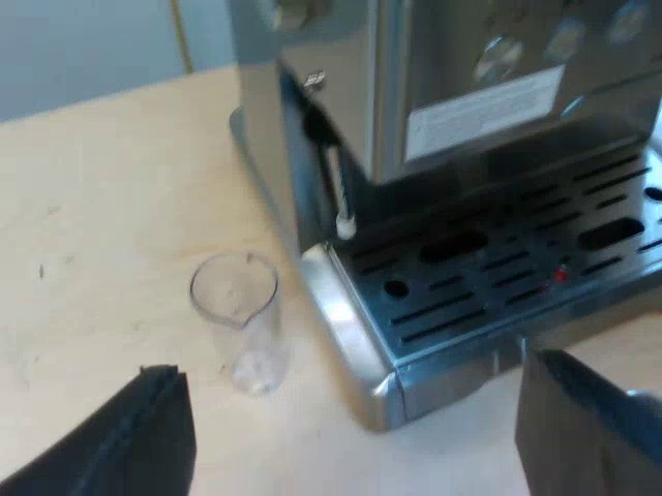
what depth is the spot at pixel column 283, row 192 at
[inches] The camera is 17.5 inches from the spot at pixel column 283, row 192.
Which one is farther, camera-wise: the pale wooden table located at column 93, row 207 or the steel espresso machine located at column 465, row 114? The farther one is the pale wooden table.
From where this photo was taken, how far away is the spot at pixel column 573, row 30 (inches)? About 9.5 inches from the camera.
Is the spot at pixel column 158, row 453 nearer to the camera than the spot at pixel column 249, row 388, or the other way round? Going with the spot at pixel column 158, row 453.
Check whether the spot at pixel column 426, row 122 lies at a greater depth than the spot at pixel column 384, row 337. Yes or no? no
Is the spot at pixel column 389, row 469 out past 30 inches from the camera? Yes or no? no
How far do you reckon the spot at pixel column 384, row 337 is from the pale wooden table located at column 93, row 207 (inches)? Roughly 12.0 inches.
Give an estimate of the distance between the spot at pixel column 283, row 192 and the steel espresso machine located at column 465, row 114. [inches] Approximately 8.4 inches.
